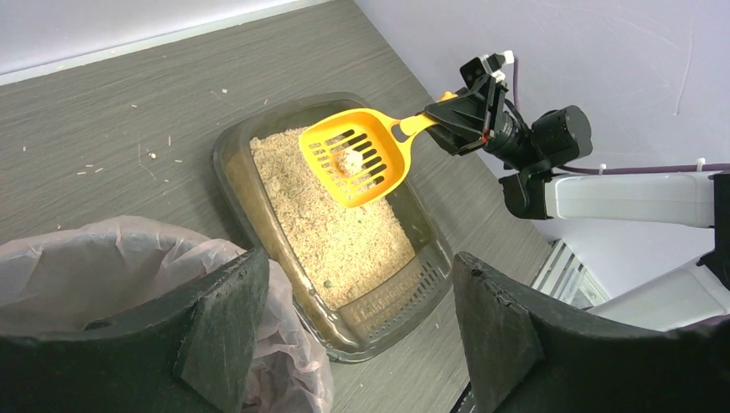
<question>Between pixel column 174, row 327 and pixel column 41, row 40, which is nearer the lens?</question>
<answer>pixel column 174, row 327</answer>
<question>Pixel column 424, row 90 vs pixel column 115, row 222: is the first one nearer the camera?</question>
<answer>No.</answer>
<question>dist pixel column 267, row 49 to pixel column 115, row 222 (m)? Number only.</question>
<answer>0.518</answer>
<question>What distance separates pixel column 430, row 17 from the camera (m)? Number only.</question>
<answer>0.746</answer>
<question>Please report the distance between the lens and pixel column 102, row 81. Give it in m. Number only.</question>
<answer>0.498</answer>
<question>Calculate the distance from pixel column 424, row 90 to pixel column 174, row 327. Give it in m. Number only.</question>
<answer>0.794</answer>
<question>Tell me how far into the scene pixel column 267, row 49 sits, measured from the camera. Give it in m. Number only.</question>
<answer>0.648</answer>
